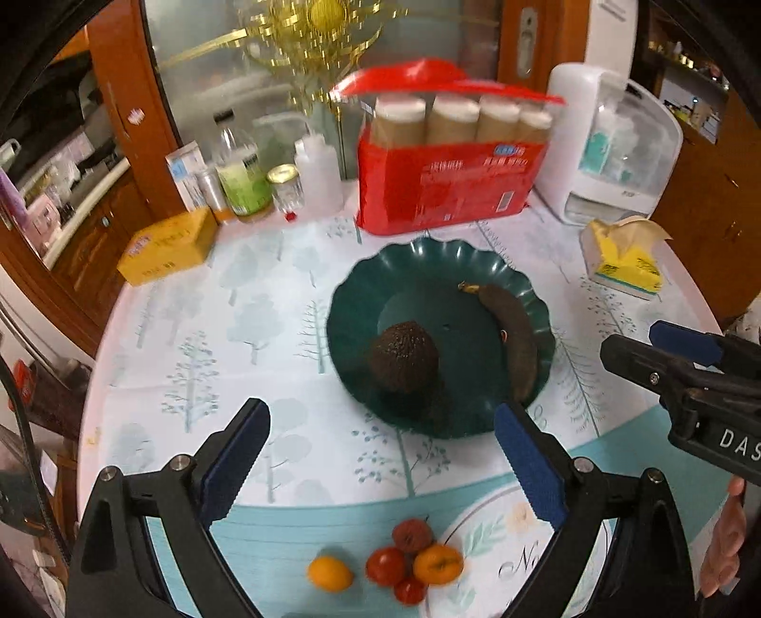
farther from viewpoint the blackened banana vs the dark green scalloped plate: dark green scalloped plate
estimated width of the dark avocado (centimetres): 6.0
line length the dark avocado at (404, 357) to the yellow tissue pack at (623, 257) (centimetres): 35.4
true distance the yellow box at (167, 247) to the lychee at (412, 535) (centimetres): 48.3
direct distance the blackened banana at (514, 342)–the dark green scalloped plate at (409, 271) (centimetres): 14.9
